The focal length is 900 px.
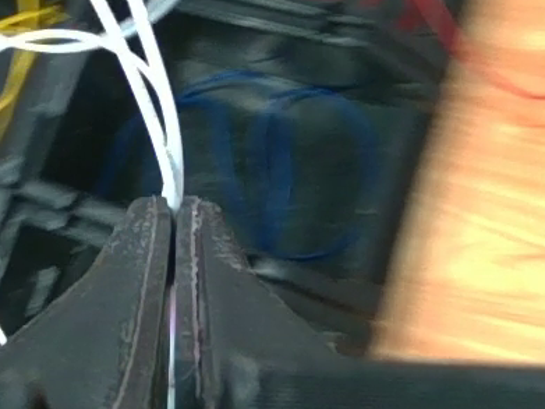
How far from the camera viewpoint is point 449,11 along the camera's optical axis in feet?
1.471

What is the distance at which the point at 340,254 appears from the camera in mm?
469

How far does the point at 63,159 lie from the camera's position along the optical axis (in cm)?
44.4

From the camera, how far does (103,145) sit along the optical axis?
0.485m

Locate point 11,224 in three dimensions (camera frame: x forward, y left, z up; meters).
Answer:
(0.421, 0.125, -0.009)

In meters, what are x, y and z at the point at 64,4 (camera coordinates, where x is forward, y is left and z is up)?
(0.443, 0.106, 0.102)

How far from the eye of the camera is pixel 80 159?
1.516ft

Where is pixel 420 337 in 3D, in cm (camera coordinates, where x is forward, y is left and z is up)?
(45.7, -7.0, -6.3)

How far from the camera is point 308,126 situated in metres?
0.487

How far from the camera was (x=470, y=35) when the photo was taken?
0.484 m

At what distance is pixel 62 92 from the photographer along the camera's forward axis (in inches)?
16.87

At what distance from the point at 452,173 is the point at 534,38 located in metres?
0.084

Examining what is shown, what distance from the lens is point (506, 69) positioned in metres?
0.477

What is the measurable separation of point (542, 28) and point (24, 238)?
0.285 metres
